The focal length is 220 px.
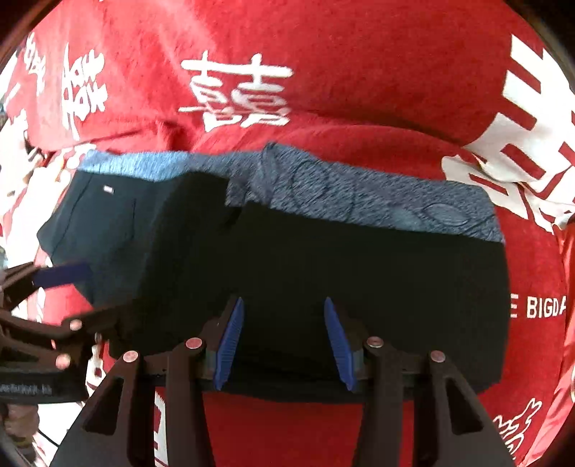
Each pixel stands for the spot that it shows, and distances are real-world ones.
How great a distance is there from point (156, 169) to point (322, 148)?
182 millimetres

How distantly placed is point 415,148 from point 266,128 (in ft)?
0.559

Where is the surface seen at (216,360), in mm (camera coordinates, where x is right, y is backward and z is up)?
(-24, -69, -41)

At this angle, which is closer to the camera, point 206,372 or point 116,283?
point 206,372

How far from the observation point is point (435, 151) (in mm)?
178

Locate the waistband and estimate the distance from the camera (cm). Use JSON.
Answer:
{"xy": [326, 186], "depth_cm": 13.5}

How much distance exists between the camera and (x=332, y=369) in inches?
4.23

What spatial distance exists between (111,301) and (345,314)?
0.209 meters

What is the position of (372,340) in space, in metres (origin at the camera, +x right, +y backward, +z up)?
(0.034, -0.074, -0.037)

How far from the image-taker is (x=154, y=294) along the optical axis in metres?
0.147

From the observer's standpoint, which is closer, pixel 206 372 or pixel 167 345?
pixel 206 372

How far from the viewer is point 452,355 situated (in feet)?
0.299

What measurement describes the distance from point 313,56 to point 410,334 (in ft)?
0.743

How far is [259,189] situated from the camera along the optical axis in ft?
0.440

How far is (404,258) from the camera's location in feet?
0.386

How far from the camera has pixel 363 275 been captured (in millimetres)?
119

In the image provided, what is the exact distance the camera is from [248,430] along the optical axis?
0.370 ft

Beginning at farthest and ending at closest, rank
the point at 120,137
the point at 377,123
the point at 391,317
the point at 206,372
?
the point at 120,137 > the point at 377,123 > the point at 391,317 > the point at 206,372
